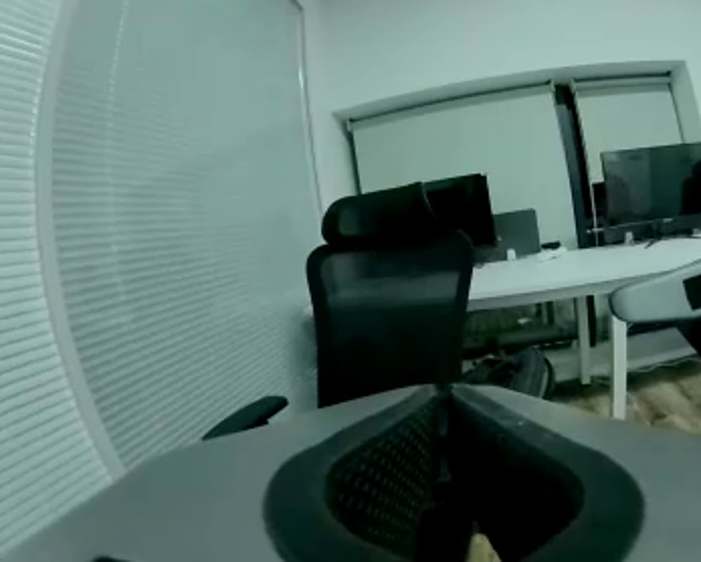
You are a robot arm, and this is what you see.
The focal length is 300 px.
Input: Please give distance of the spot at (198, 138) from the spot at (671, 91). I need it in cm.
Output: roughly 265.6 cm
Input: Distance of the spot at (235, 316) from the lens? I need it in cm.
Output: roughly 107.9 cm
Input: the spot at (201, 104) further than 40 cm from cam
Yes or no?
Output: yes
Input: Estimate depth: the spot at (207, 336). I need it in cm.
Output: roughly 96.5 cm
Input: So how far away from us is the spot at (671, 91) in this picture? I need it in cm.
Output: roughly 103.8 cm
